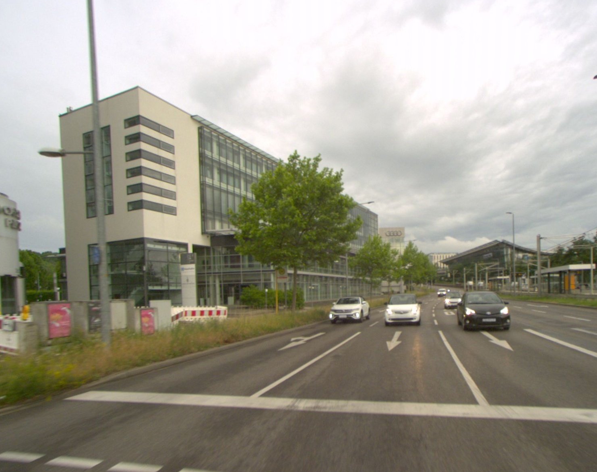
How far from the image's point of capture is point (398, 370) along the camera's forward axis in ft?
24.5

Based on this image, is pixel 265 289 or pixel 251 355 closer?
pixel 251 355

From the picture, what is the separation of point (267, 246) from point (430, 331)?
30.3ft

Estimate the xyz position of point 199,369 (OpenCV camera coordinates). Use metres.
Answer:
(-2.30, 3.17, 8.60)

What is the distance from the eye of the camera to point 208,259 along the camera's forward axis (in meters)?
51.7

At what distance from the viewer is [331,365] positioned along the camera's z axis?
8308mm

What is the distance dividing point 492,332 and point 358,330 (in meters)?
5.71

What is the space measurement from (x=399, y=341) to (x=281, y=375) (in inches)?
233

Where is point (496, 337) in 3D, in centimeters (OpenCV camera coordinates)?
(697, 347, 1170)

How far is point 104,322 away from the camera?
9.04 metres

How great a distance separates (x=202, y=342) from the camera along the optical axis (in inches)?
436

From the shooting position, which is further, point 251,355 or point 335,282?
point 335,282

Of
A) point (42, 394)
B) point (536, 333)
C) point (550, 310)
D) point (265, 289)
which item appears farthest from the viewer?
point (265, 289)

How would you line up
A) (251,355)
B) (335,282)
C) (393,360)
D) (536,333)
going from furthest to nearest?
(335,282)
(536,333)
(251,355)
(393,360)

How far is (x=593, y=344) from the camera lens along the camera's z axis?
9.23m

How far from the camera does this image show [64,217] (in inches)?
1897

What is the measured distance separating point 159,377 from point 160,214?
121 ft

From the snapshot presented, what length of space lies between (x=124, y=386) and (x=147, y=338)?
358 cm

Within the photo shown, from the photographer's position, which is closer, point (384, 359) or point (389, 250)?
point (384, 359)

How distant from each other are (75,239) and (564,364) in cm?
5083

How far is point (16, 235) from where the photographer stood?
21.2 m

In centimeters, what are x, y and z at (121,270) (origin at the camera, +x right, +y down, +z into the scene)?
(-1911, 412, 4306)

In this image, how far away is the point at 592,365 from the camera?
683 centimetres
